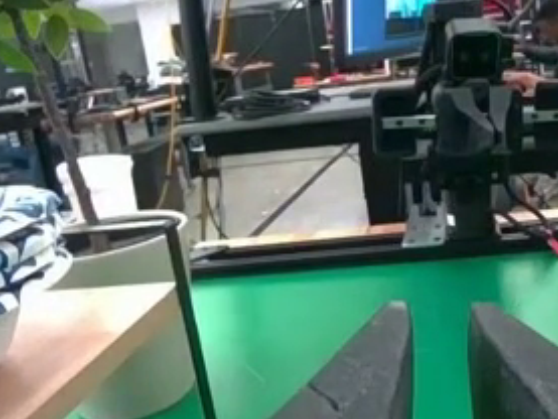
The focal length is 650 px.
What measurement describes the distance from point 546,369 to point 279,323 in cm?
60.0

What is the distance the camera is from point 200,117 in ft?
4.504

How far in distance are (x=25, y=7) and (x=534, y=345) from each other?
17.40 inches

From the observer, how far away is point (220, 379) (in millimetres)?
572

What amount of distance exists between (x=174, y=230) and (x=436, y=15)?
402 millimetres

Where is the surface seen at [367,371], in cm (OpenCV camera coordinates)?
(1.1, 1.9, 7.7)

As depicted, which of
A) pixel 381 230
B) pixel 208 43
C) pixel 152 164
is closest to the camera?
pixel 381 230

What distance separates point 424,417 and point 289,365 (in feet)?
0.494

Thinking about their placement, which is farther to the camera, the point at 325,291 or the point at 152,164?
the point at 152,164

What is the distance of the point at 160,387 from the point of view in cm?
52.6

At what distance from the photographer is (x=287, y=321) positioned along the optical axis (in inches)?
26.31

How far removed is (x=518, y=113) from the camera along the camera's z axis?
0.568 metres

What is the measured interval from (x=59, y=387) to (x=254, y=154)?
3.593 ft

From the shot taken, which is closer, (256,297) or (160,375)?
(160,375)

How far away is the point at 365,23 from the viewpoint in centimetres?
108.7

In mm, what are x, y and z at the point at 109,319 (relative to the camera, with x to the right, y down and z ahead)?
(-77, 51, 316)

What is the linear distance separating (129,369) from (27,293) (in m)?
0.300

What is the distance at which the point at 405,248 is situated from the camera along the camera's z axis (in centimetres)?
78.6

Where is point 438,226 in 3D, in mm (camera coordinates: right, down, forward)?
(203, 22, 813)

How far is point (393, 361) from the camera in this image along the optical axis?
80 millimetres

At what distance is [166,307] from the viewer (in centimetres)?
34.4

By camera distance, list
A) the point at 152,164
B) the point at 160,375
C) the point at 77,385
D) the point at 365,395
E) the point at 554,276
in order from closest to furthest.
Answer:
the point at 365,395 < the point at 77,385 < the point at 160,375 < the point at 554,276 < the point at 152,164
